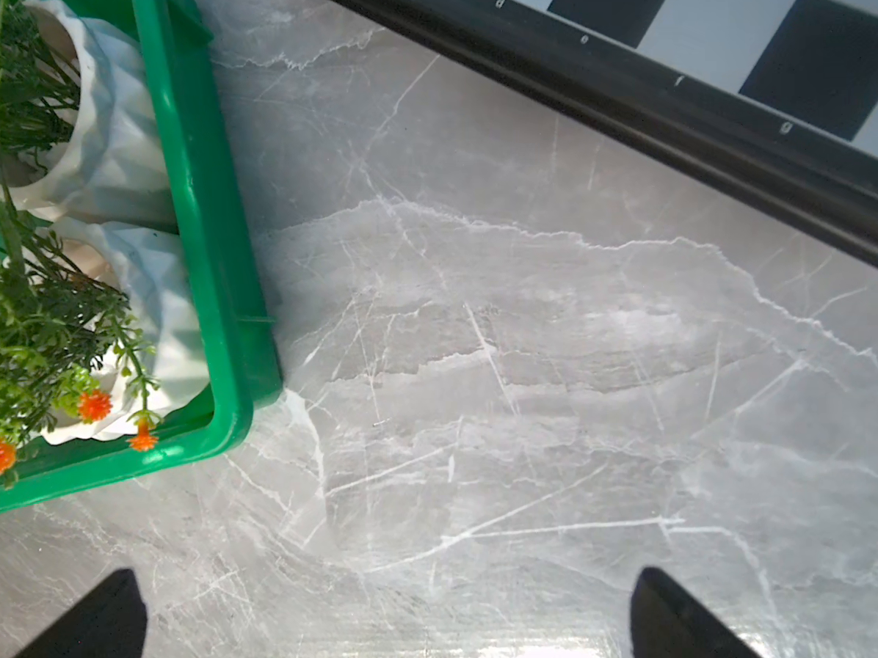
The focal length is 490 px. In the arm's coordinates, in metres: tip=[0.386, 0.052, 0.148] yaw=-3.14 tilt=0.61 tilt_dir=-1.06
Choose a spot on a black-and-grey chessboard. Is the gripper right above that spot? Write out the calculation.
Black-and-grey chessboard: pixel (867, 23)
Spot straight below the gripper: (484, 455)
Gap right in the picture ≈ 0.124 m
Gap up in the picture ≈ 0.140 m
Picture right, in the arm's axes = (cos(yaw), sin(yaw)) = (cos(-3.14), sin(-3.14)) = (-1.000, -0.002)
Picture up, in the arm's axes = (-sin(yaw), cos(yaw)) = (0.002, -1.000)
Move = gap right × picture right + gap up × picture up = 0.124 × (-1.000, -0.002) + 0.140 × (0.002, -1.000) = (-0.124, -0.140) m
Target = tip + move = (0.386, 0.052) + (-0.124, -0.140) = (0.262, -0.088) m
Length of the move = √((-0.124)² + (-0.140)²) = 0.187 m
Lined up (within 0.02 m)? 0.187 ≥ 0.02, so no
